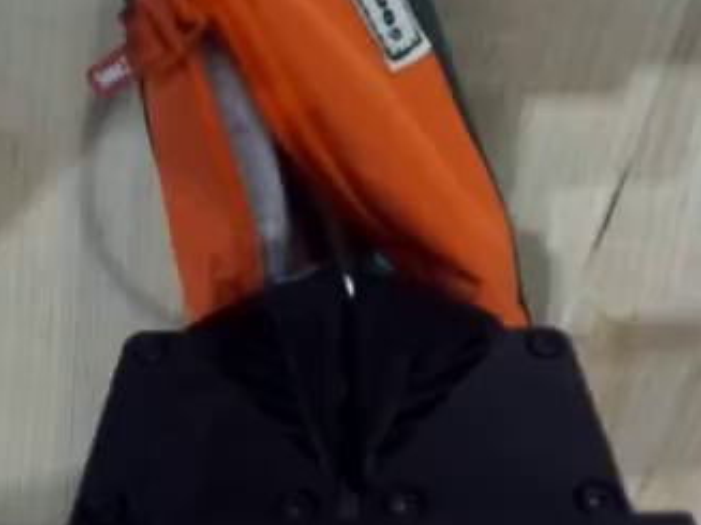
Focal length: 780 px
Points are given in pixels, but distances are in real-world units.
Measure how far the spot at 266,354 and the spot at 142,65 are from each other.
0.081 meters.
Measure how far the spot at 101,320 and the spot at 183,485 are from each other.
0.179 meters.
Measure how far the spot at 556,48 and the spot at 665,350 are from each other.
0.114 meters.
The spot at 101,320 is how far from the camera?
0.287 meters.
